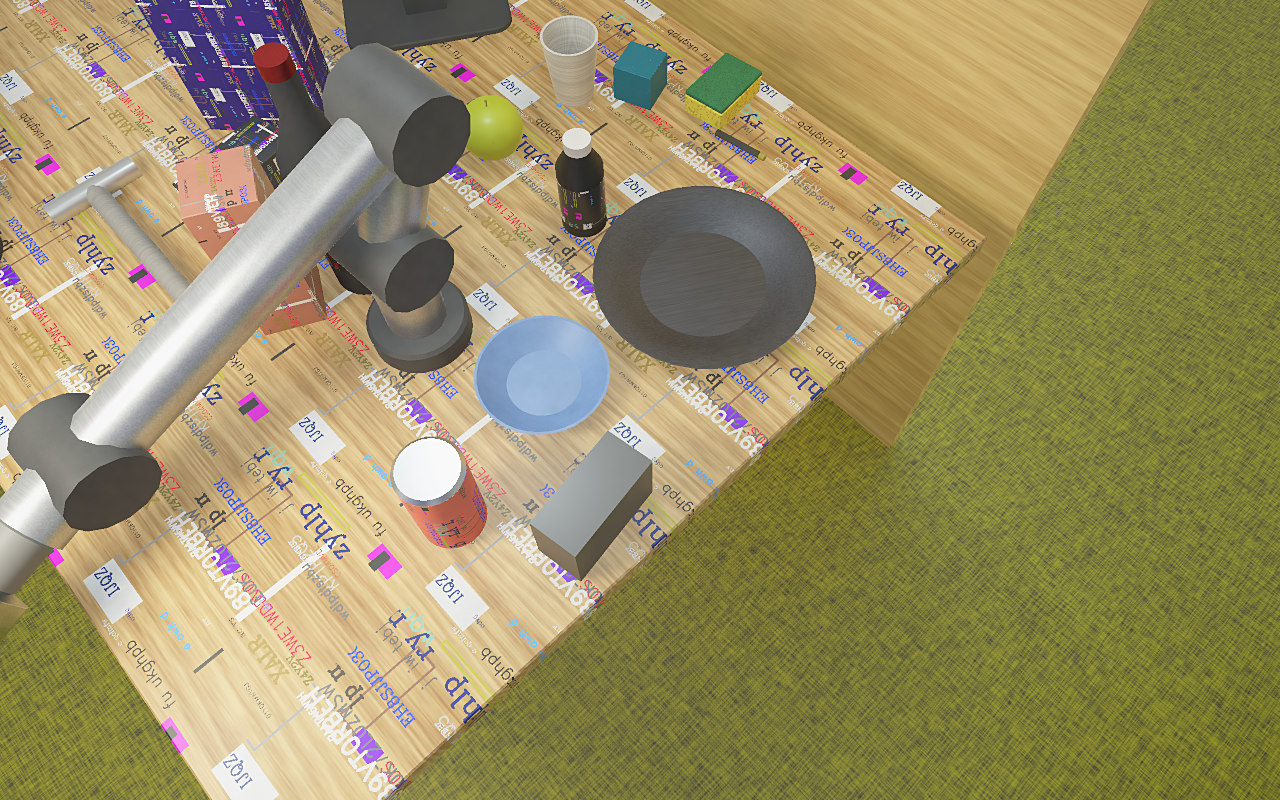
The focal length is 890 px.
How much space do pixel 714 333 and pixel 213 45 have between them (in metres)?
0.648

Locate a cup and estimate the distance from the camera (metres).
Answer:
[571, 68], 1.064 metres

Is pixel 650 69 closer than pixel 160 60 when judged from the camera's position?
Yes

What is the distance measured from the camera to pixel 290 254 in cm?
73.3

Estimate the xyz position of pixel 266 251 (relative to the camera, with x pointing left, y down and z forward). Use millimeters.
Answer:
(305, -121, 726)

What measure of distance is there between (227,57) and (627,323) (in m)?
0.552

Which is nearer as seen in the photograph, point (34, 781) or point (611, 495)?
point (611, 495)

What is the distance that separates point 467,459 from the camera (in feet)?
2.970

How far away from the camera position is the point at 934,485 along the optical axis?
62.93 inches

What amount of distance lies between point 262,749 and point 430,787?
663 millimetres

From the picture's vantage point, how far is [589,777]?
137.9 centimetres

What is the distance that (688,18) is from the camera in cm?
127.8

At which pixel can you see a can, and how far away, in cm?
[439, 491], 75.9 cm

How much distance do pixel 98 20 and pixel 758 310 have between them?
0.990m

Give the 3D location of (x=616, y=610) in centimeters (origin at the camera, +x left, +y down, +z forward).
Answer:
(4.0, 35.5, 149.9)

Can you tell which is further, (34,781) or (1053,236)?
(1053,236)

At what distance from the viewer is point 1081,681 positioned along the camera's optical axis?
4.722ft

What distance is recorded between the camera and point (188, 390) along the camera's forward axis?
75.4 centimetres

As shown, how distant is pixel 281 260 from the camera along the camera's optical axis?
2.402ft
